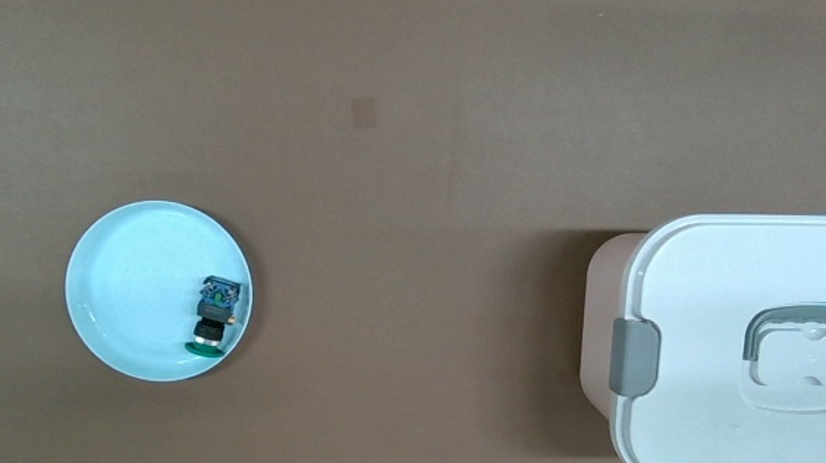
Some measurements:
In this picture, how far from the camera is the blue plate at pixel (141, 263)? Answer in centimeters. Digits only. 58.4
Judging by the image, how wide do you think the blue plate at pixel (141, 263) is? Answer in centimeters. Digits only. 18.5
